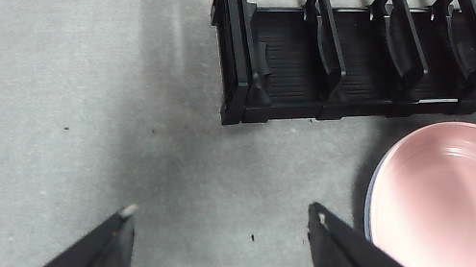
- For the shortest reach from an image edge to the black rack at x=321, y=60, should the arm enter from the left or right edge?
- right
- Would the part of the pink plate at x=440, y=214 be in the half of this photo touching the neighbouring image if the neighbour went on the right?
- yes
